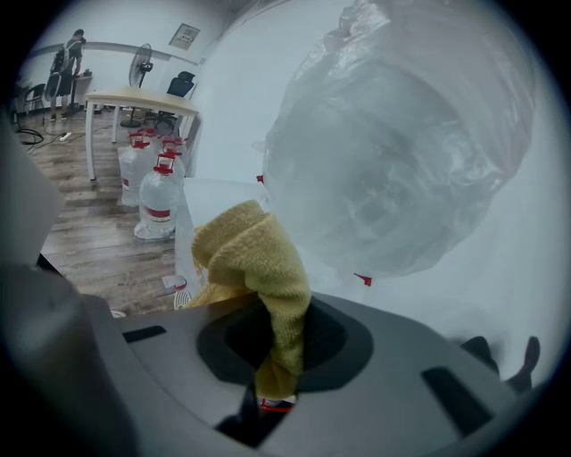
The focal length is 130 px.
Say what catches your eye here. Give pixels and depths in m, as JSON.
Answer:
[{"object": "cloth", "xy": [254, 259], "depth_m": 0.074}]

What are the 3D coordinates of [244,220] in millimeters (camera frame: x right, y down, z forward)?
(-26, -3, 80)

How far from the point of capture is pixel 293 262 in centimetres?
8.2

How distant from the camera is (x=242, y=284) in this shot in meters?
0.083

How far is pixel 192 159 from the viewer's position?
1.062 meters

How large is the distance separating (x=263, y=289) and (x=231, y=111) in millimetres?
940

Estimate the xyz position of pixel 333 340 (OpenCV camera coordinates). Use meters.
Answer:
(0.026, 0.064, 0.060)

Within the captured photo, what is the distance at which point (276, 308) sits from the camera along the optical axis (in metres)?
0.078

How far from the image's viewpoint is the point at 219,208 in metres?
0.146

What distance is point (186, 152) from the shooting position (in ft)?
3.186

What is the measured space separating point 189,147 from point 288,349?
5.538 feet

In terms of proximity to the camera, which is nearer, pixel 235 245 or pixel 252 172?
pixel 235 245

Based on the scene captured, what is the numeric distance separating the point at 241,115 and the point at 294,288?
2.608 feet

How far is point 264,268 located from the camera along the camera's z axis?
0.075 m

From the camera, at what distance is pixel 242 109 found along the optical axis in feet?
1.808

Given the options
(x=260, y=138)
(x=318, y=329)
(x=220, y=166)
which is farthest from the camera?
(x=220, y=166)

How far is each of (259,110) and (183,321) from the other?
0.690 metres

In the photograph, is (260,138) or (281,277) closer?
(281,277)
